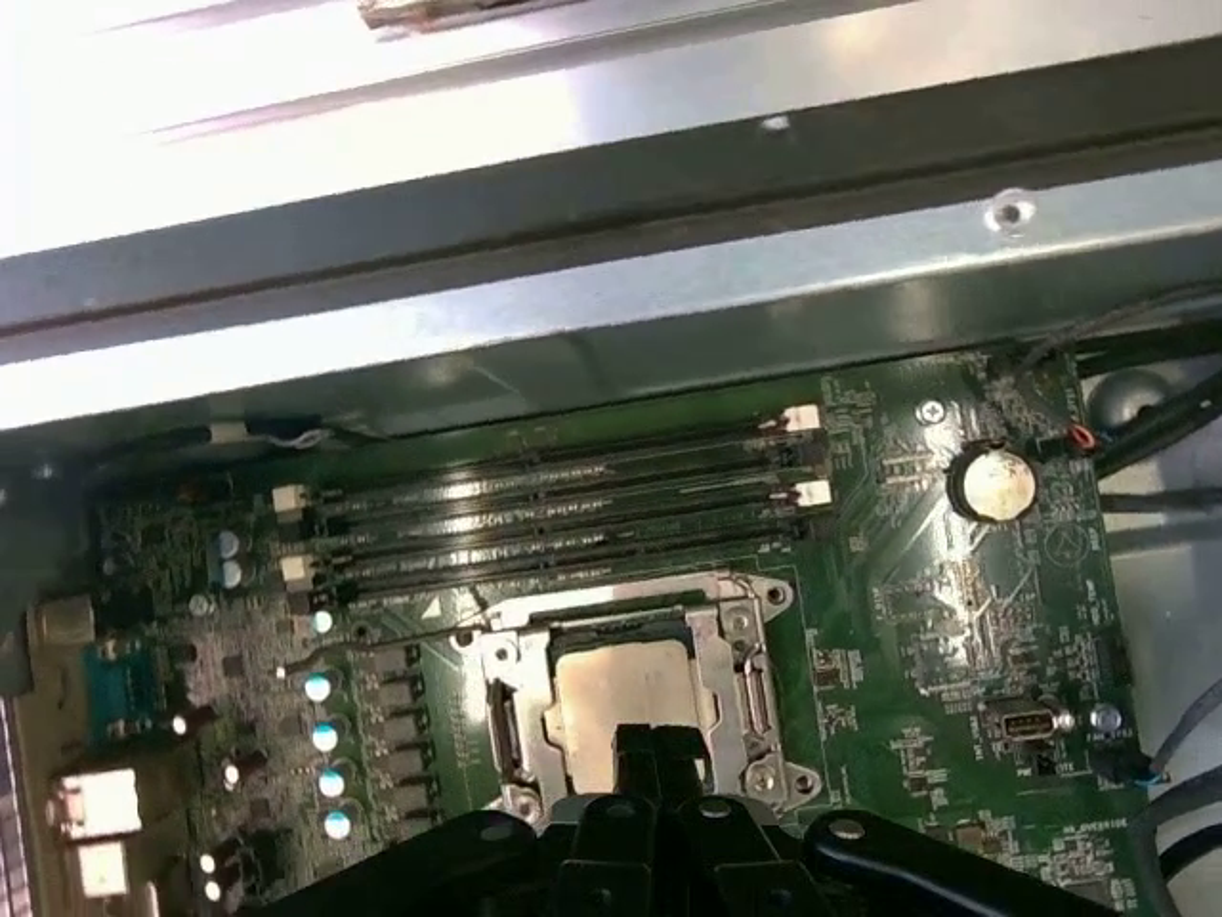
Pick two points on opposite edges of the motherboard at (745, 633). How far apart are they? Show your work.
True size: about 30.7 cm
Edge pixels: (56, 633), (1119, 633)
Size in pixels = 1119 - 56 = 1063 px
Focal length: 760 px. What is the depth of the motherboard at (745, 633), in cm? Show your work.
Depth = focal length * true size / size in pixels = 760 * 30.7 / 1063 = 21.9 cm
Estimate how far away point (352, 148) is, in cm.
26.1
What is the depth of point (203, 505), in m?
0.239
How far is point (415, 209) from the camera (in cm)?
7.9
